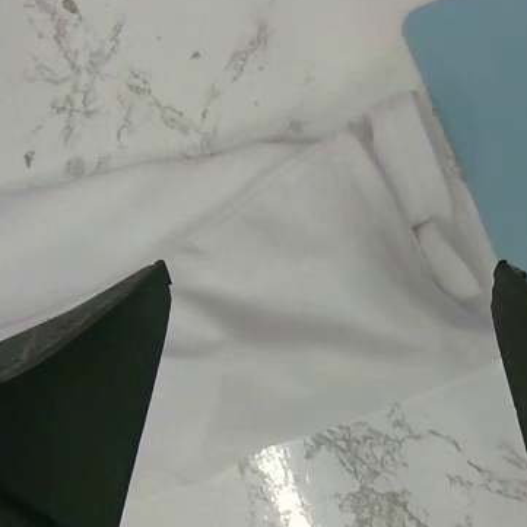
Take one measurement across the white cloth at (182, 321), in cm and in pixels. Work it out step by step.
Physical size ~ 16.7 cm
Opposite edges: (146, 165), (217, 469)
Apparent size = sqrt((217 - 146)**2 + (469 - 165)**2) = 312 px
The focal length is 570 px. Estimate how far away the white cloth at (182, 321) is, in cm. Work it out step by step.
Depth = focal length * physical size / apparent size = 570 * 16.7 / 312 = 30.5 cm
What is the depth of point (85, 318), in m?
0.107
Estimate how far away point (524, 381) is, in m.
0.125
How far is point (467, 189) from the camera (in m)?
0.291
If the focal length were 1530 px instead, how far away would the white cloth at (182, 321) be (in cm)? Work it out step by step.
Depth = focal length * physical size / apparent size = 1530 * 16.7 / 312 = 81.9 cm
